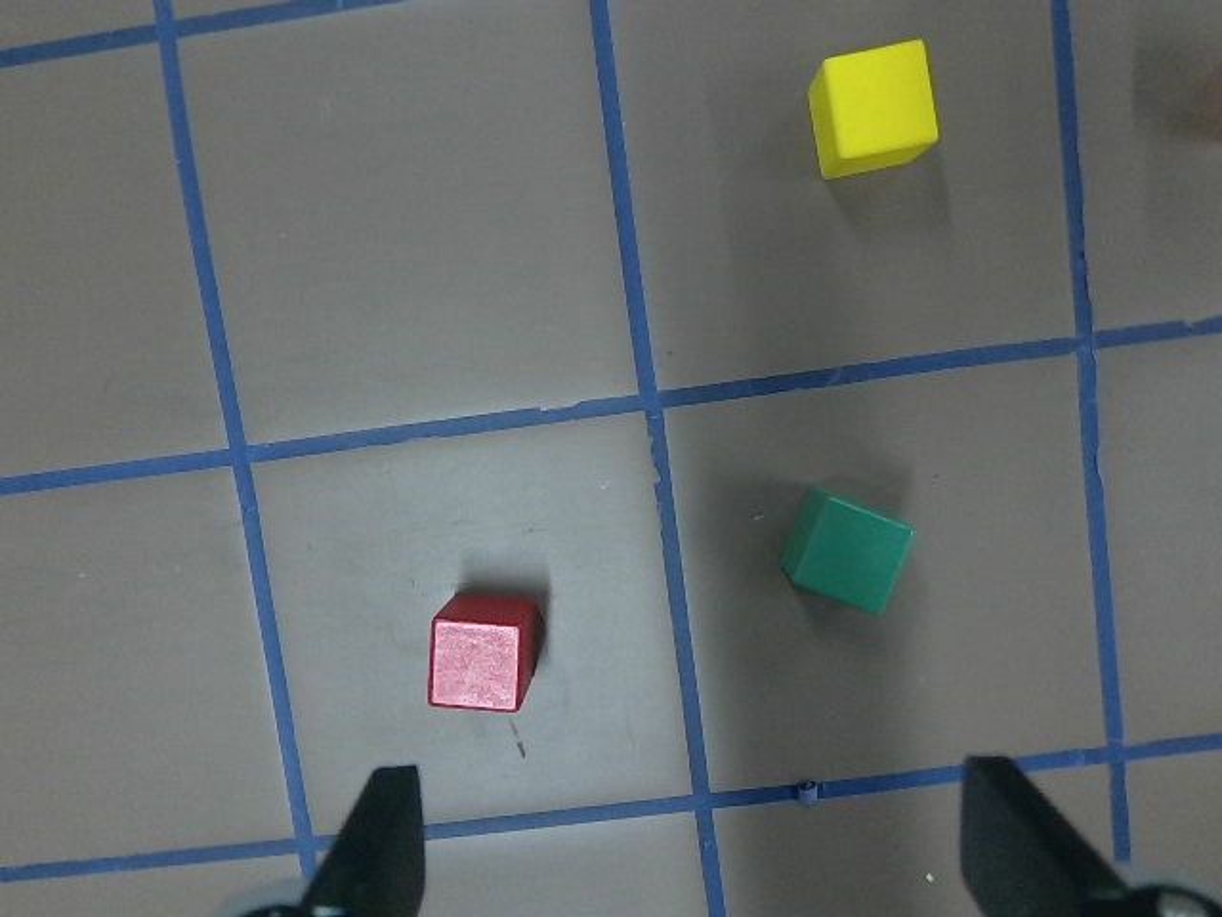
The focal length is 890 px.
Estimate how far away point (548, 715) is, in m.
0.517
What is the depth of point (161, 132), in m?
0.487
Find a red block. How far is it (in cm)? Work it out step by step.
Position in the image: (485, 635)
Endpoints: (479, 710), (489, 597)
Size in pixels = √((489 − 479)² + (710 − 597)²) = 113 px
Real size ≈ 6.2 cm
Distance from the camera = focal length × real size / size in pixels = 890 × 6.2 / 113 = 48.8 cm
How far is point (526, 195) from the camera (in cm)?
48.5
